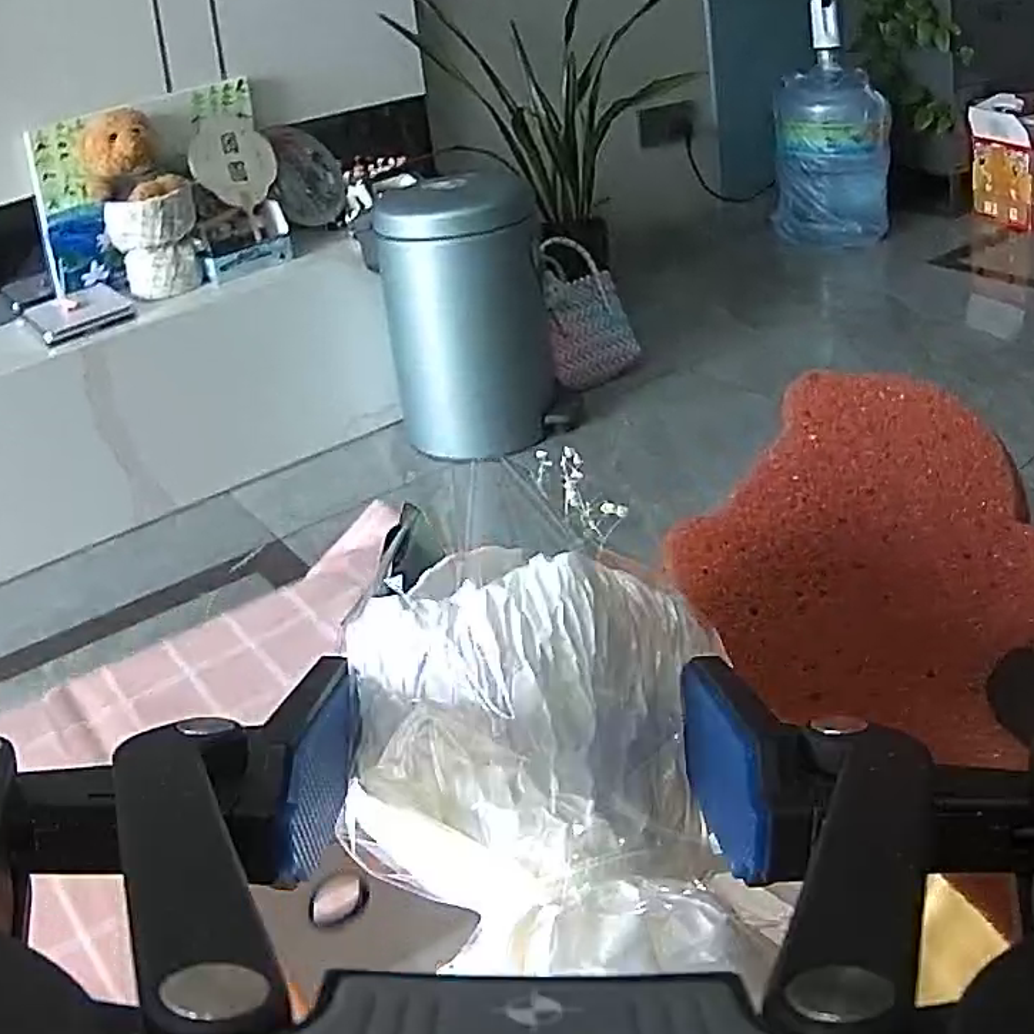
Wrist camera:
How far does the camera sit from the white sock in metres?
not in the image
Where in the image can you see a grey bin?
(471, 320)
